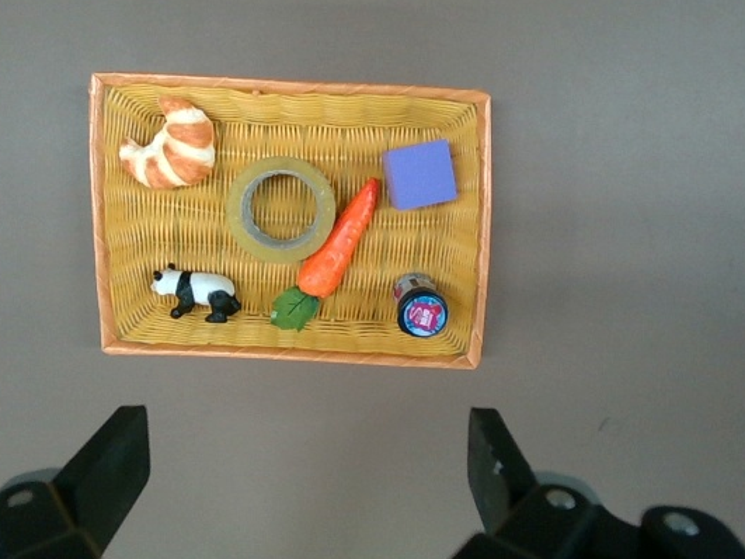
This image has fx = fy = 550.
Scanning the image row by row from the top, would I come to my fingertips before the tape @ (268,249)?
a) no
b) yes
a) no
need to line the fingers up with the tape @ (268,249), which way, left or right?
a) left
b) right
a) left
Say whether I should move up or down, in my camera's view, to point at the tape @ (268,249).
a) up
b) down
a) up
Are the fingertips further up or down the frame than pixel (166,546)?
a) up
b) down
a) up
